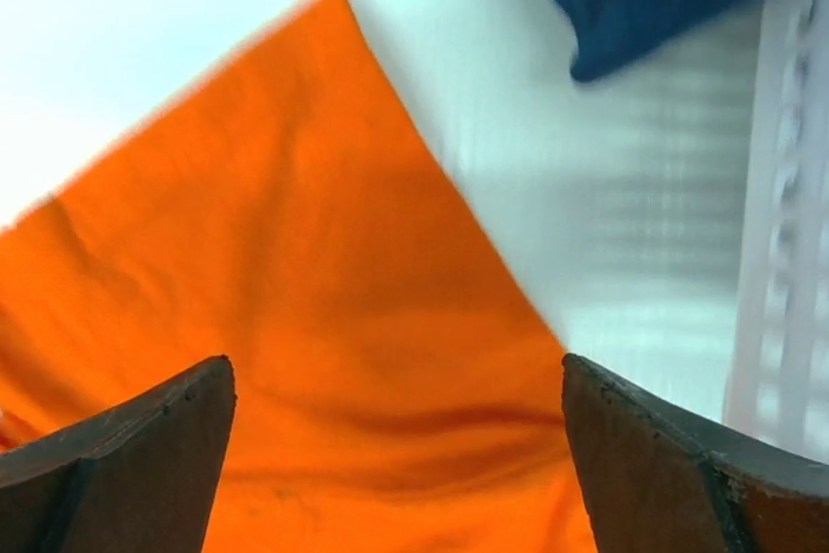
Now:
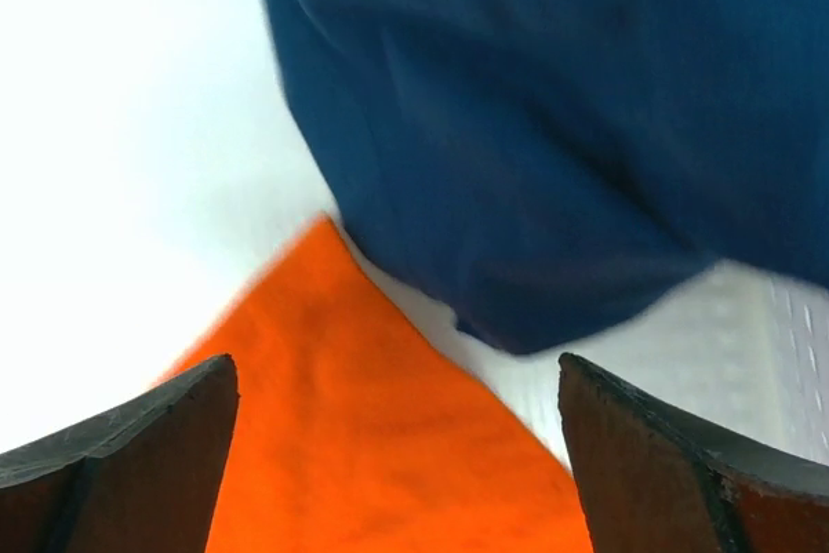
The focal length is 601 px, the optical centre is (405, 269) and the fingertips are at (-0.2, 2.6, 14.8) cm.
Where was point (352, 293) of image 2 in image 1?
[347, 69]
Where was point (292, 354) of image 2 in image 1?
[276, 125]
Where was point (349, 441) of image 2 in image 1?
[319, 231]
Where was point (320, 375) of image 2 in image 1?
[300, 152]
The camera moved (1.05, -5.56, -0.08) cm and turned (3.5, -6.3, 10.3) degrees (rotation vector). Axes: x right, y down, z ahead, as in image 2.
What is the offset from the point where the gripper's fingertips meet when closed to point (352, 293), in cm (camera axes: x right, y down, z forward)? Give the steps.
Same point in image 1: (347, 69)
Lens distortion: small
Corrected for the turn = (347, 69) rotated by (-3.5, 6.3, -10.3) degrees = (383, 118)
Parallax in y = 118 - 293 = -175 px
Pixels from centre = 118 - 269 = -151 px
Depth = (focal length · move down - pixels from centre · move ahead) / parallax = (601 · (-5.56) - (-151) · (-0.08)) / (-175) = (-3341.56 - 12.08) / (-175) = -3353.64 / (-175) = 19.2 cm
Right of the camera = (x - centre x) · depth / focal length = (352 - 405) · 19.2 / 601 = -1.7 cm
Down from the camera = (y - centre y) · depth / focal length = (293 - 269) · 19.2 / 601 = 0.8 cm
From the fingertips = (right, down, depth) - fingertips = (-1.7, 0.8, 19.2) - (-0.2, 2.6, 14.8) = (-1.5, -1.8, 4.4) cm
Between the fingers? no
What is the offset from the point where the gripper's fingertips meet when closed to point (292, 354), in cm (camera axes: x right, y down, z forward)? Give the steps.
Same point in image 1: (276, 125)
Lens distortion: small
Corrected for the turn = (276, 125) rotated by (-3.5, 6.3, -10.3) degrees = (325, 184)
Parallax in y = 184 - 354 = -170 px
Pixels from centre = 184 - 269 = -85 px
Depth = (focal length · move down - pixels from centre · move ahead) / parallax = (601 · (-5.56) - (-85) · (-0.08)) / (-170) = (-3341.56 - 6.8) / (-170) = -3348.36 / (-170) = 19.7 cm
Right of the camera = (x - centre x) · depth / focal length = (292 - 405) · 19.7 / 601 = -3.7 cm
Down from the camera = (y - centre y) · depth / focal length = (354 - 269) · 19.7 / 601 = 2.8 cm
From the fingertips = (right, down, depth) - fingertips = (-3.7, 2.8, 19.7) - (-0.2, 2.6, 14.8) = (-3.5, 0.2, 4.9) cm
Between the fingers? no
